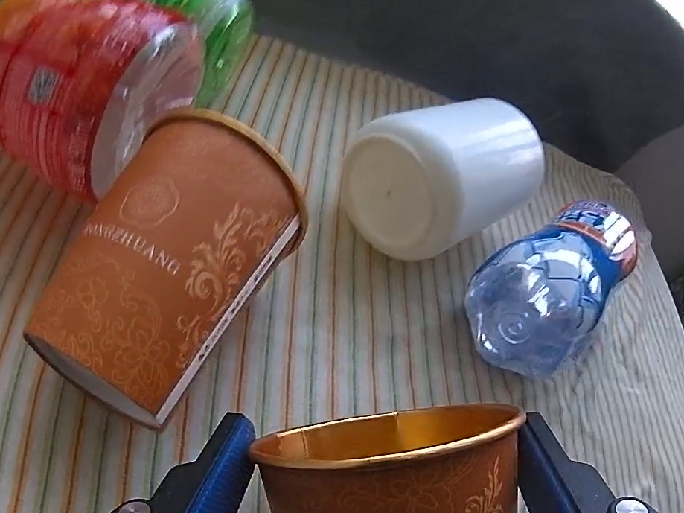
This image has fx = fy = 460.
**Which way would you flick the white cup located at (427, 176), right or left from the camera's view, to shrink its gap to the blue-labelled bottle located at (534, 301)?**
right

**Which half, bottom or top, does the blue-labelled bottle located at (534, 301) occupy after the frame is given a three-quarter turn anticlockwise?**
bottom

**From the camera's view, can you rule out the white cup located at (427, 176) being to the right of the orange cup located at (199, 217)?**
no

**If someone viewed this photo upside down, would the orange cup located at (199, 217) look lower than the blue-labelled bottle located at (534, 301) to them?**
yes

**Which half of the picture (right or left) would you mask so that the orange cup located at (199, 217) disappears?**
left

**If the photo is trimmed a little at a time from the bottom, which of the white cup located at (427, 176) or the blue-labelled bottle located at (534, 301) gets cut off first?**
the blue-labelled bottle

